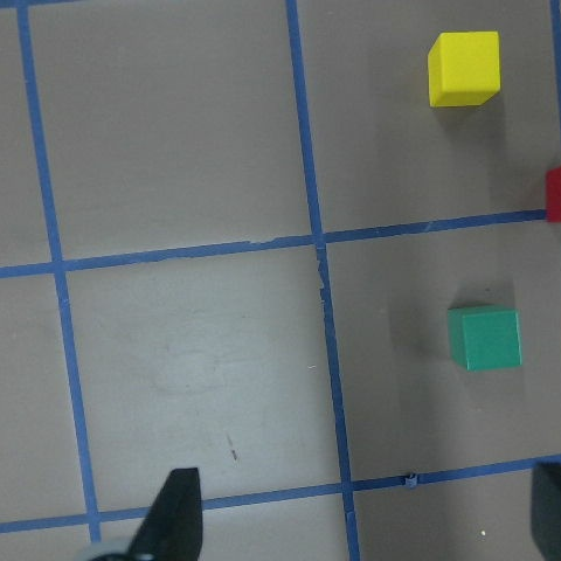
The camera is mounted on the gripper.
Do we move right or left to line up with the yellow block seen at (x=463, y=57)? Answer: right
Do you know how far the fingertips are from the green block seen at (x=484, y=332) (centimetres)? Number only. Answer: 32.8
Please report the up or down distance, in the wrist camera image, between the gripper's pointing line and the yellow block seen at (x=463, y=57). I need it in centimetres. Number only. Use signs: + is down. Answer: -20.9
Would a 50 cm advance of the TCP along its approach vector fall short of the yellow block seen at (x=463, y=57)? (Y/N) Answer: N
